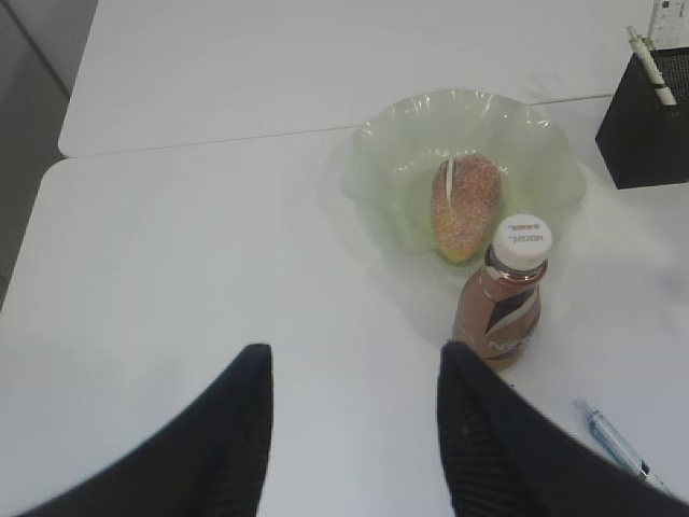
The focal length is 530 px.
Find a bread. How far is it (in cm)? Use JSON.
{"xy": [464, 205], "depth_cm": 46.0}
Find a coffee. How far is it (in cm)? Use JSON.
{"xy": [505, 291], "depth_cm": 33.7}
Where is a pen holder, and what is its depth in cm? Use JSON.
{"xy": [646, 119], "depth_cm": 47.0}
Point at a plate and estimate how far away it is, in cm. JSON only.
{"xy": [410, 150], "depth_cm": 55.6}
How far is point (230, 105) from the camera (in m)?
0.65
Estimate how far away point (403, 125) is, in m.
0.55
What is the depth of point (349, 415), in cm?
42.3
